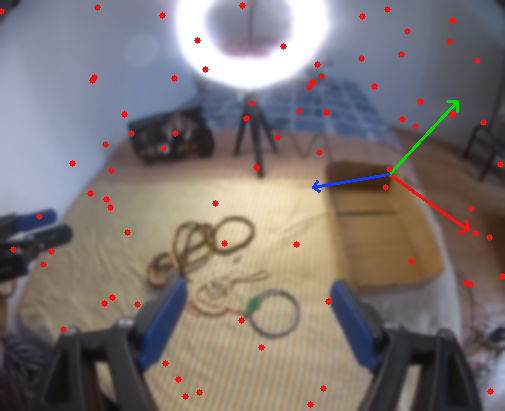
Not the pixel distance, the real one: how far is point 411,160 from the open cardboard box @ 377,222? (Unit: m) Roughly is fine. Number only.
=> 1.10
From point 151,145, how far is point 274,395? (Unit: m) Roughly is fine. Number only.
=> 0.62
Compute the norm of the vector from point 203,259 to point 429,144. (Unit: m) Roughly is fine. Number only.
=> 1.85
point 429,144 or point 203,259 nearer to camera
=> point 203,259
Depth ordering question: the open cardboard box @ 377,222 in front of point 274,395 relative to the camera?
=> no
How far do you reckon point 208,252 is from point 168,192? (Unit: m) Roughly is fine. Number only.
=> 0.21
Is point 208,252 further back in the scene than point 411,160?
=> no
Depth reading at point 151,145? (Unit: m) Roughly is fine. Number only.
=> 0.54
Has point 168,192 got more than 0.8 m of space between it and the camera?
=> no
